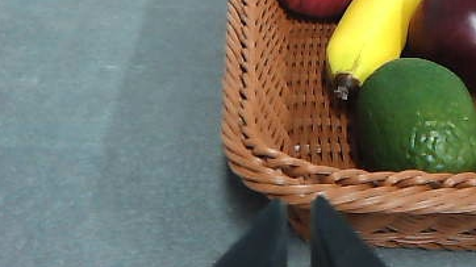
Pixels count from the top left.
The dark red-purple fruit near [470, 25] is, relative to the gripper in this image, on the right.
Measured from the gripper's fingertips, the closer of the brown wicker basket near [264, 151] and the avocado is the brown wicker basket.
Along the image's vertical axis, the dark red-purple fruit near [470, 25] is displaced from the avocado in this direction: up.
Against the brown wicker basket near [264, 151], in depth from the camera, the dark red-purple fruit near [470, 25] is farther.
